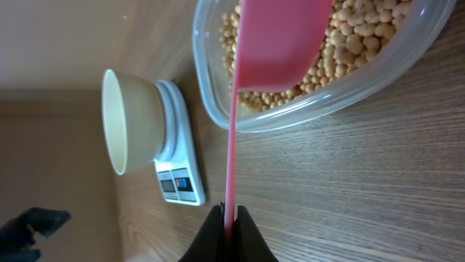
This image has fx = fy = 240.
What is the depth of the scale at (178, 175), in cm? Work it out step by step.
Real span: about 20.8 cm
Edges: (158, 80), (184, 204)
Apparent span = sqrt((184 - 158)^2 + (204 - 80)^2) = 127 px
Distance from the camera = focal length * real span / apparent span = 240 * 20.8 / 127 = 39.3 cm
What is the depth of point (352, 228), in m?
0.180
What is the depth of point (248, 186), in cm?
27.6
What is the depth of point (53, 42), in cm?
68.2
